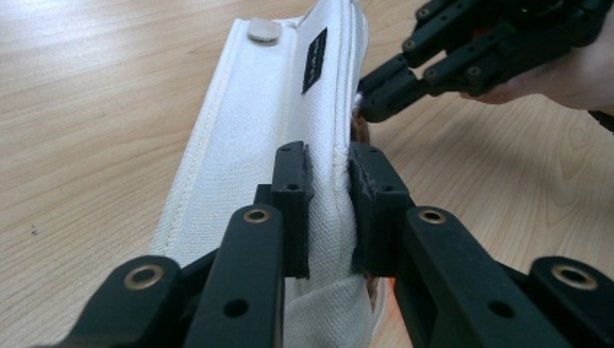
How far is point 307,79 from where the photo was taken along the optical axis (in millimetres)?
168

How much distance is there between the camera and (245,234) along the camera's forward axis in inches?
2.78

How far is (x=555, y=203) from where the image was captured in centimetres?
25.7

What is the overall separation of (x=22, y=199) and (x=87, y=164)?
3.2 centimetres

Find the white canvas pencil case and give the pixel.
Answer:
(290, 109)

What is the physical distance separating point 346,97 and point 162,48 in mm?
174

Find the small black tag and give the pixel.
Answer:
(313, 60)

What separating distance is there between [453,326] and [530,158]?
294 mm

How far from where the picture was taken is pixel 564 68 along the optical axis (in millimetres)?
171

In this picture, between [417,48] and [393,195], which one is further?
[417,48]

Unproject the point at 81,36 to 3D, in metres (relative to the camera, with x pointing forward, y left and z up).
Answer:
(0.225, 0.163, 0.099)

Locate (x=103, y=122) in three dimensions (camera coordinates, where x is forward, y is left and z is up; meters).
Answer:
(0.190, 0.124, 0.032)

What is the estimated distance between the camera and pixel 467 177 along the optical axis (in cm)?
24.8

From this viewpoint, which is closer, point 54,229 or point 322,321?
point 322,321

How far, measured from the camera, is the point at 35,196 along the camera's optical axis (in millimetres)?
156

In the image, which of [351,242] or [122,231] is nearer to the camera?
[351,242]

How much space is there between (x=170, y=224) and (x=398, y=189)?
0.415 feet

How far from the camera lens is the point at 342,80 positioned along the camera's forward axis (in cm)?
14.9

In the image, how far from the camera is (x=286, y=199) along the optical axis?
84 millimetres
